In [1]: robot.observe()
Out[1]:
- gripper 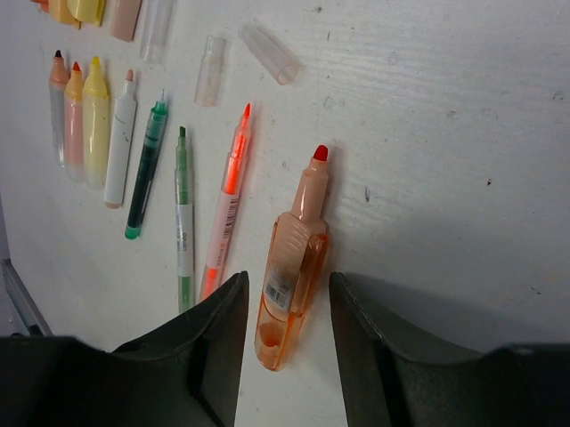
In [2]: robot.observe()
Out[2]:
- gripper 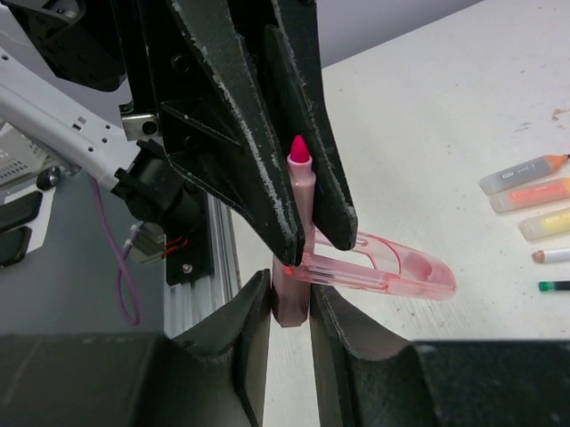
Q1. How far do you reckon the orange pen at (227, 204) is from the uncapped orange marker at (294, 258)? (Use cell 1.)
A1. 5.5 cm

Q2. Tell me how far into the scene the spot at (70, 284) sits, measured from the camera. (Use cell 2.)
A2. 55.0 cm

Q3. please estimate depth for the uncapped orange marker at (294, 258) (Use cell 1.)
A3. 14.3 cm

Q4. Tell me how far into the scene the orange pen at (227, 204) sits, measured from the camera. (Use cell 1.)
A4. 18.0 cm

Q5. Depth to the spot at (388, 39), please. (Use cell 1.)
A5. 11.6 cm

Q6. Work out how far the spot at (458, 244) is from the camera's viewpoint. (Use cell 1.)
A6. 11.5 cm

